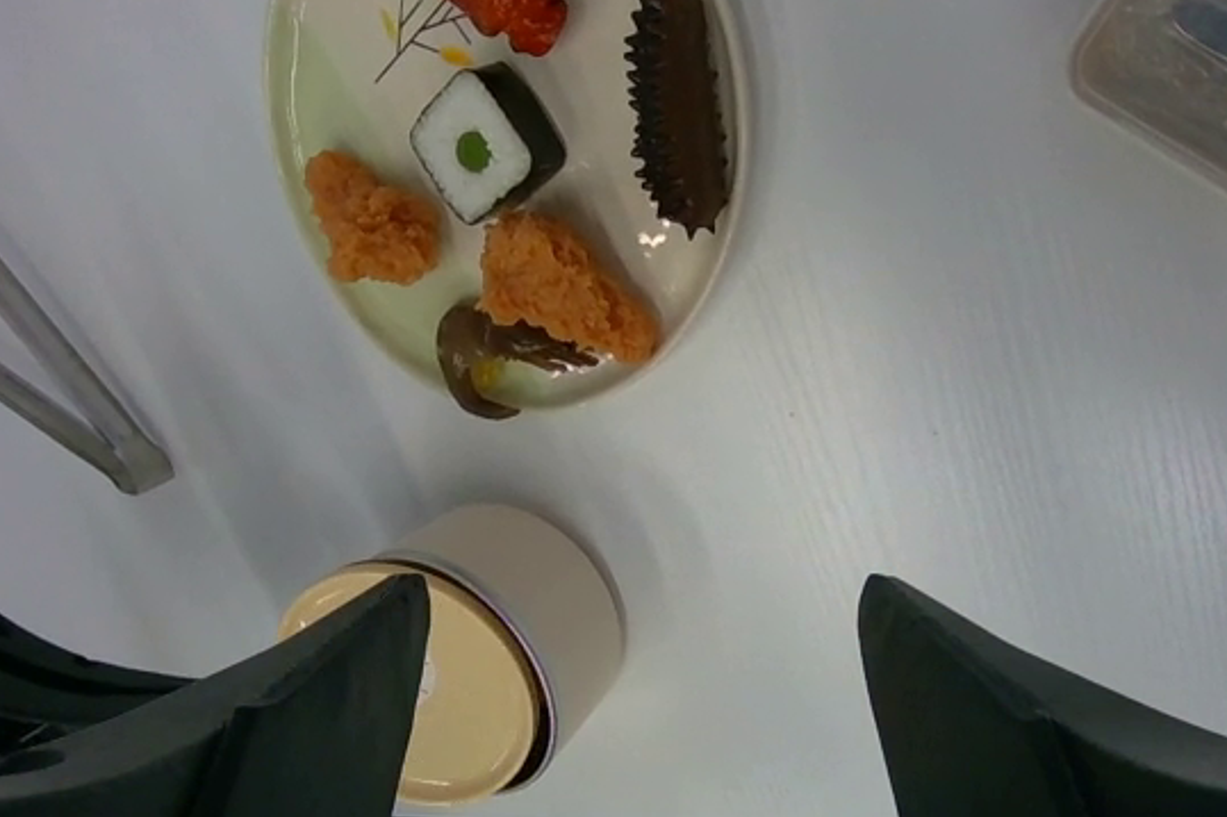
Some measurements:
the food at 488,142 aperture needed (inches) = 1.8
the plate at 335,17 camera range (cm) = 33.8
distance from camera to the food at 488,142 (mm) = 303
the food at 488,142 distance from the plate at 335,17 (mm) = 97
